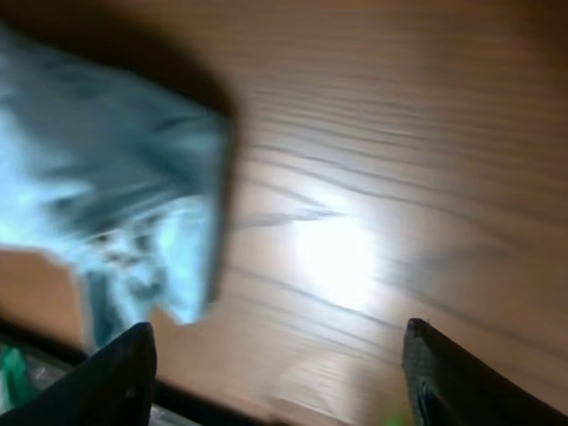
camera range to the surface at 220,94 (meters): 0.206
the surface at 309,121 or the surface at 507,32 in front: surface at 507,32
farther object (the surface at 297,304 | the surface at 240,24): surface at 297,304
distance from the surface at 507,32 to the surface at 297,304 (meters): 0.179
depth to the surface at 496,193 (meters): 0.177
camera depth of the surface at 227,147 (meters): 0.218
